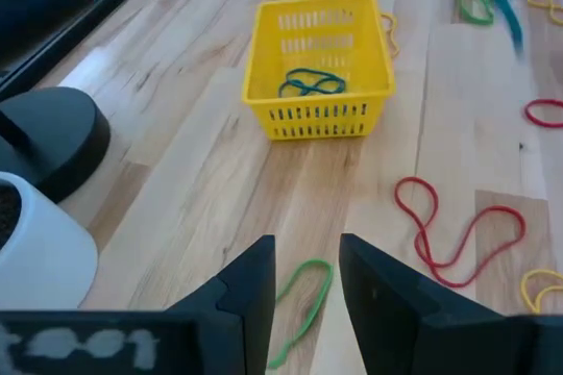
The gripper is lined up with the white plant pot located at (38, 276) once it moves 16 centimetres to the left and 6 centimetres down.
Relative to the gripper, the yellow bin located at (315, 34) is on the right.
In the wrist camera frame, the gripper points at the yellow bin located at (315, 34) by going up.
